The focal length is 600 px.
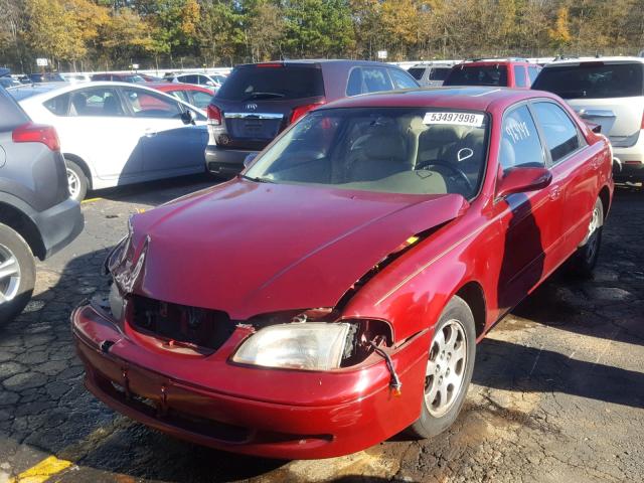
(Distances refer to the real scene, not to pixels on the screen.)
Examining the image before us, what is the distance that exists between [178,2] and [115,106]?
59.4m

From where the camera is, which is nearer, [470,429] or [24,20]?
[470,429]

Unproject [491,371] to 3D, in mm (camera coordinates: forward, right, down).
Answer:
(3605, 1016, 781)

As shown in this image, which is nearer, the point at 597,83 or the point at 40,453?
the point at 40,453

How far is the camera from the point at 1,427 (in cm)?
307

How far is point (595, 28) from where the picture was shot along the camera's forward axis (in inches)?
2242

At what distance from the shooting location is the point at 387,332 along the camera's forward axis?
238 cm

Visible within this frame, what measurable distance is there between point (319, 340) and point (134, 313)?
36.4 inches

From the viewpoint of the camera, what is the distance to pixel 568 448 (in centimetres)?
284

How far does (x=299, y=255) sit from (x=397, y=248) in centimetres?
44

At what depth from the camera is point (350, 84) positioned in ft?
25.5

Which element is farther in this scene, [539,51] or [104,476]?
[539,51]

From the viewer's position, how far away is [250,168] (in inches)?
161

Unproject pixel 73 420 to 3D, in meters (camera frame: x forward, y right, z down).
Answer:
(3.15, -1.30, 0.93)

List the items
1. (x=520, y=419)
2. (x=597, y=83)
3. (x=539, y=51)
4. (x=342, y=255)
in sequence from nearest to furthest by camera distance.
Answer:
1. (x=342, y=255)
2. (x=520, y=419)
3. (x=597, y=83)
4. (x=539, y=51)

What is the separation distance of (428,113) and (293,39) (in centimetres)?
5750

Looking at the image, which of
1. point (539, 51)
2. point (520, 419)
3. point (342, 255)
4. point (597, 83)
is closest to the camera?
point (342, 255)

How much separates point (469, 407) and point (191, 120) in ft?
22.9

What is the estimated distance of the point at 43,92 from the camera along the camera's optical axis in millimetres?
7812

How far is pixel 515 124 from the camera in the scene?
3.87 metres

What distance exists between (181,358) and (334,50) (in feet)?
197

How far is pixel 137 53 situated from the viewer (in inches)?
2432

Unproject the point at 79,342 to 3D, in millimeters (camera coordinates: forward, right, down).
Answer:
(2805, -1128, 471)
